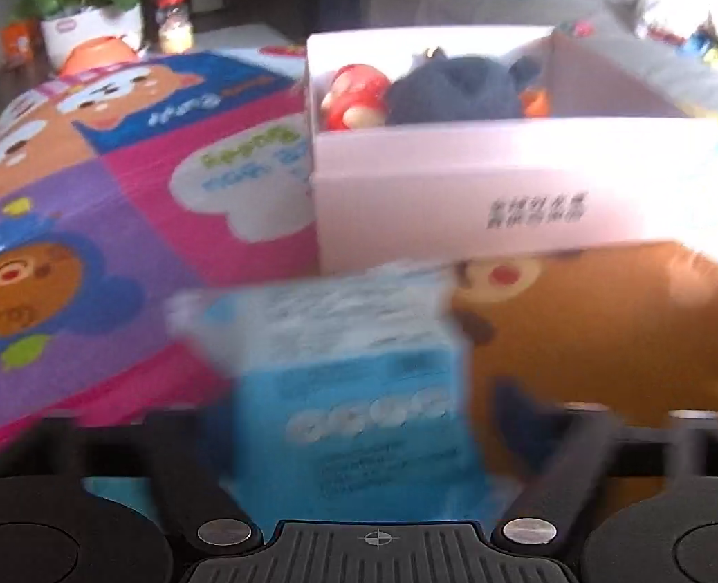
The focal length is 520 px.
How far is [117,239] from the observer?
10.34 inches

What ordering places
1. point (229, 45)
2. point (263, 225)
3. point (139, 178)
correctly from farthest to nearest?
point (229, 45) > point (139, 178) > point (263, 225)

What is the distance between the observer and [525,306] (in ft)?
0.69

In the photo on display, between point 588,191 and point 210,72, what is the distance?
372 mm

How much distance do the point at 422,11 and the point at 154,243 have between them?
143.6cm

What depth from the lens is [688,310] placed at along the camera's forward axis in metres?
0.20

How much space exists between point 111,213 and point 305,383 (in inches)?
8.45

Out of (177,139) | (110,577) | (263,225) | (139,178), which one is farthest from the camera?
(177,139)

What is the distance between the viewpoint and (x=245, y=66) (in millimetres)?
454

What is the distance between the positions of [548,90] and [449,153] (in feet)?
0.70

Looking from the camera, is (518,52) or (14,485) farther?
(518,52)

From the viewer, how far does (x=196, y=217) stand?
27.8cm

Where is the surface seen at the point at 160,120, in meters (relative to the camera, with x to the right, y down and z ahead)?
(-0.156, -0.131, 0.368)

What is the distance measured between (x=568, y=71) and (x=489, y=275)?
0.20 m

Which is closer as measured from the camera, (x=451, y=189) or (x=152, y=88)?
(x=451, y=189)

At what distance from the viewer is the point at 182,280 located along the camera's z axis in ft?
0.77

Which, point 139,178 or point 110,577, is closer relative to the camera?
point 110,577

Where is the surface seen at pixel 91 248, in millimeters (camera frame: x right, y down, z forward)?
(-146, -22, 256)

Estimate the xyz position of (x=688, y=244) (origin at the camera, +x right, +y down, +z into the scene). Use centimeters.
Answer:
(17.6, -2.3, 23.5)

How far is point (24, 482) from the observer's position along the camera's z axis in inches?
2.59

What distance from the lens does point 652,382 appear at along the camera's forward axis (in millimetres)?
172

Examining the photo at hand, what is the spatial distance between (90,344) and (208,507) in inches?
6.44

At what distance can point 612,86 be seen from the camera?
0.28 meters
